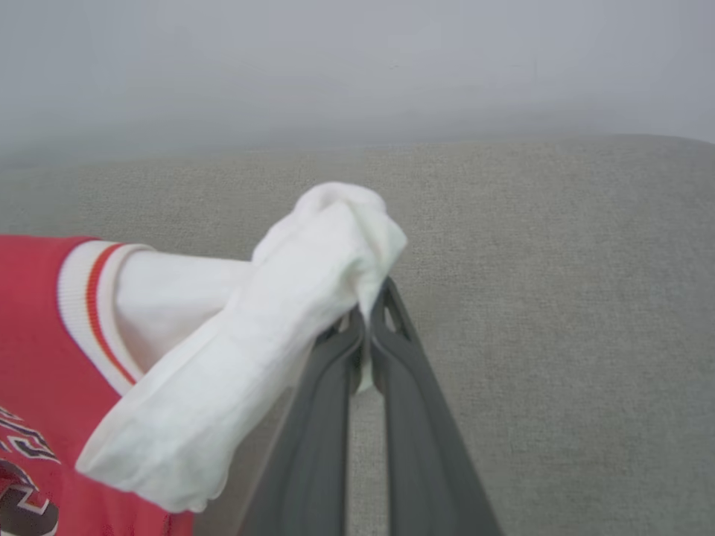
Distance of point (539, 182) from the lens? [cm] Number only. 29.7
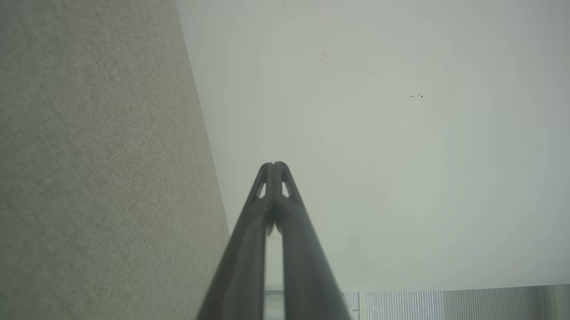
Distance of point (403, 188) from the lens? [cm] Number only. 76.6
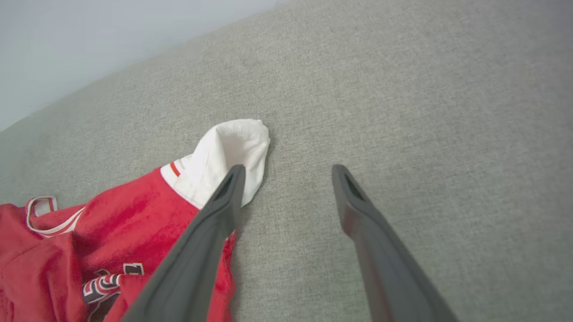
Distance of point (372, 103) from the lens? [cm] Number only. 18.4
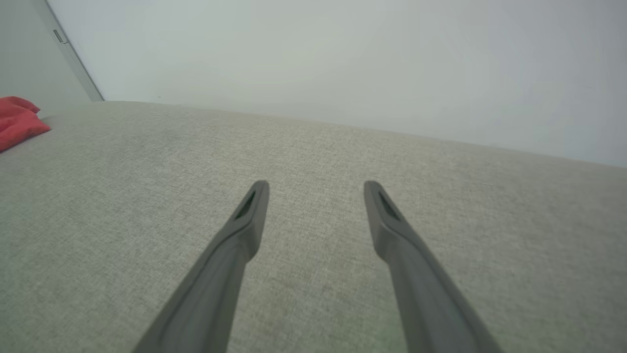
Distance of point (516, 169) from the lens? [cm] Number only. 20.1
